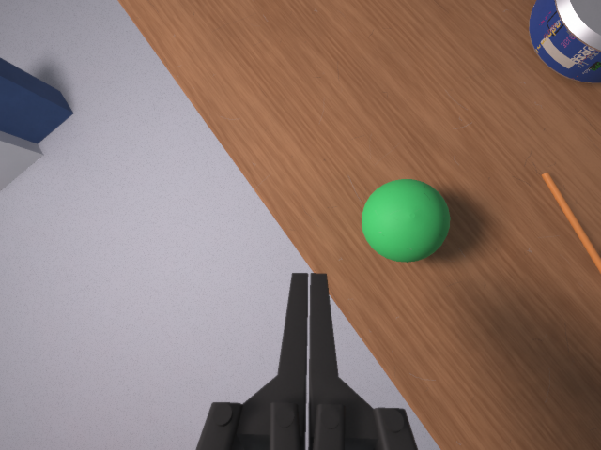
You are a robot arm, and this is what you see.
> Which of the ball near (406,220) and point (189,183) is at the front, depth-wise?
ball near (406,220)
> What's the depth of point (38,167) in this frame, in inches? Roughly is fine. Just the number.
54
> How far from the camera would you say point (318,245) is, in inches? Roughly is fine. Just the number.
9
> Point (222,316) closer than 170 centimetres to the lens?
yes
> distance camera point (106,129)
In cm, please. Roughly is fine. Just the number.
134
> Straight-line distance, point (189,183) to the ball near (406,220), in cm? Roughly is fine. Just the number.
122
